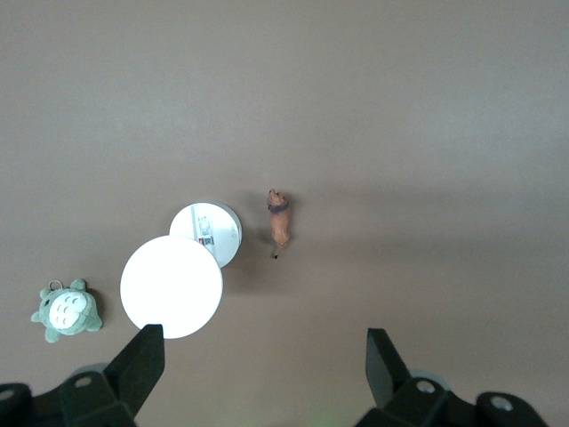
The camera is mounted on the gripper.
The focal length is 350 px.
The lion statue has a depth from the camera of 54.9 cm.
